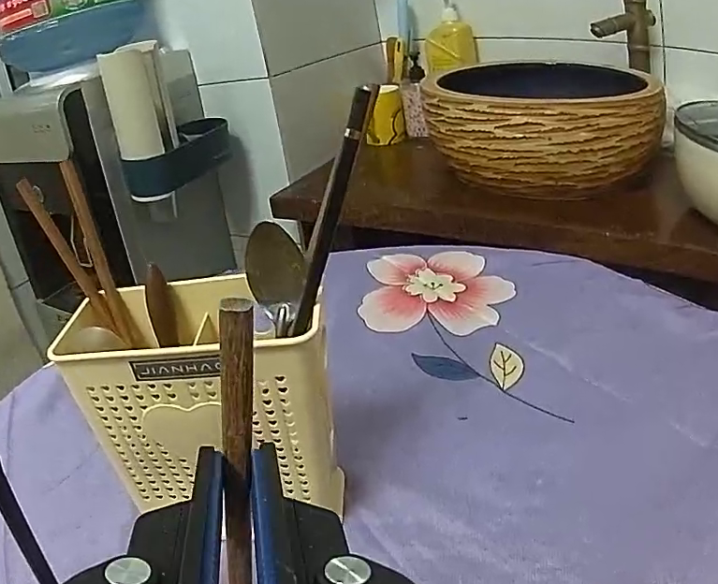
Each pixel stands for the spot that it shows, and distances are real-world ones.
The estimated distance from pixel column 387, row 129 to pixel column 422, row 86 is 0.253 metres.
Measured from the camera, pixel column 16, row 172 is 0.837 metres away.
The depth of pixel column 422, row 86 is 0.820 metres.
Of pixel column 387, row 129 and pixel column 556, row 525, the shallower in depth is pixel column 556, row 525.
